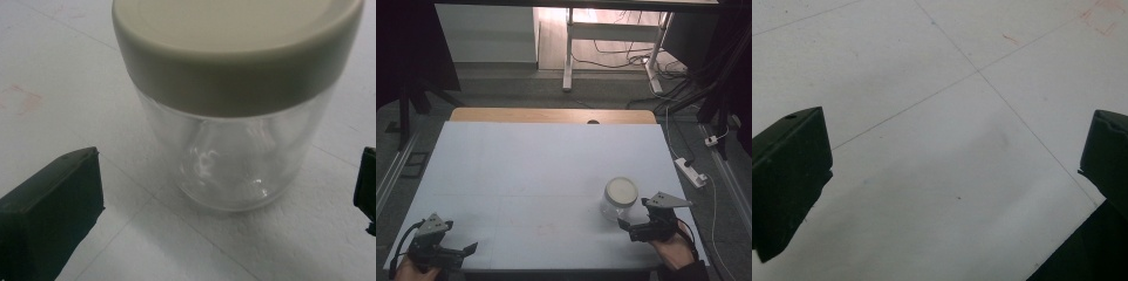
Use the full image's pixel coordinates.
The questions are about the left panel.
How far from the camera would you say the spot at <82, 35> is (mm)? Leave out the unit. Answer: 294
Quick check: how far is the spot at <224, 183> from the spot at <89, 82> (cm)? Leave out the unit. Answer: 16.1
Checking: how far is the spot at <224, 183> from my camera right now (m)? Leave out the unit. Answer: 0.165
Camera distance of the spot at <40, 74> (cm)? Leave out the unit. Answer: 26.0
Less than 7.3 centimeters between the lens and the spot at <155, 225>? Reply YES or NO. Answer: NO
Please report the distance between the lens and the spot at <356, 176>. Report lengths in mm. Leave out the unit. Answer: 155
